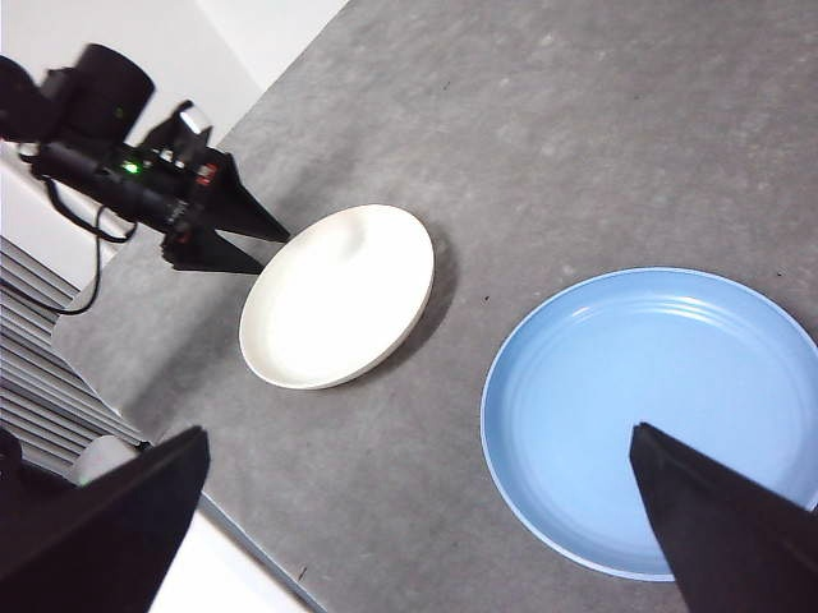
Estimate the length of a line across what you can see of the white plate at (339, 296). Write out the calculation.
True span ≈ 19.3 cm
Edge pixels: (261, 376), (417, 220)
Apparent span = √((417 − 261)² + (376 − 220)²) = 221 px
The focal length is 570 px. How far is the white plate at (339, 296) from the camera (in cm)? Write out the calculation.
Distance = focal length × true span / apparent span = 570 × 19.3 / 221 = 49.8 cm
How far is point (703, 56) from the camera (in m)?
0.52
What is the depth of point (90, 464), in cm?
55.7
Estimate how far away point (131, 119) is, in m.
0.46
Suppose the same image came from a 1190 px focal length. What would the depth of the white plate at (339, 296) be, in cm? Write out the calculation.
Distance = focal length × true span / apparent span = 1190 × 19.3 / 221 = 103.9 cm
